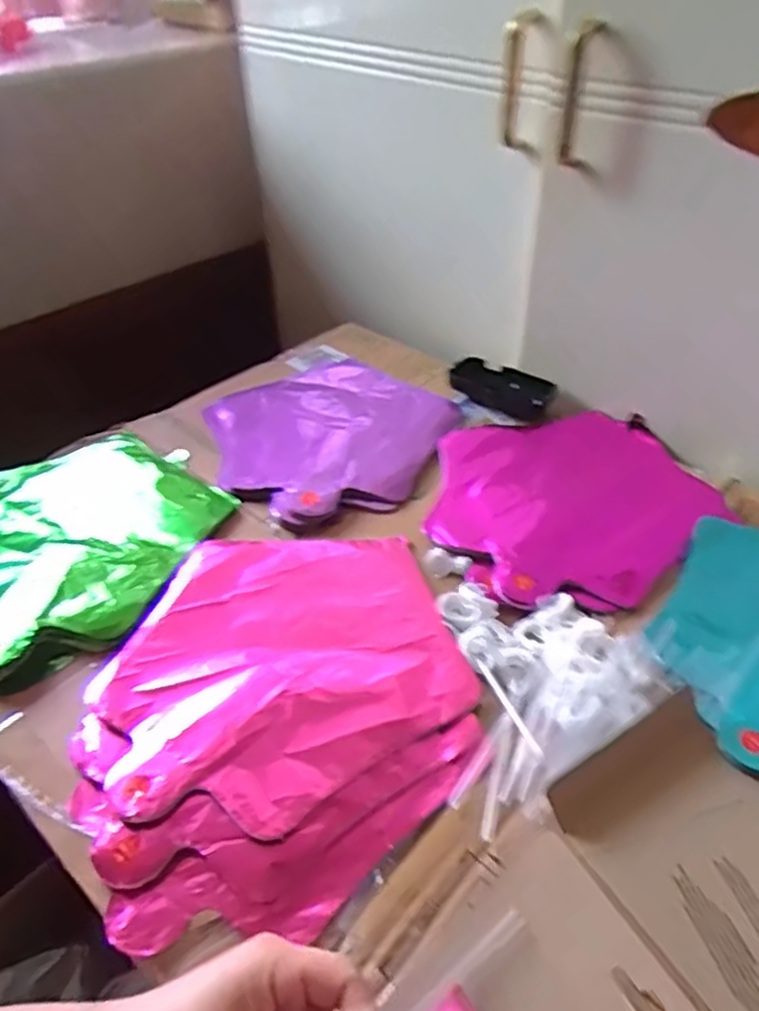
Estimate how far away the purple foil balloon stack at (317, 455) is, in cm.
66.7
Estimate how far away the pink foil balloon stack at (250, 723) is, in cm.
44.8
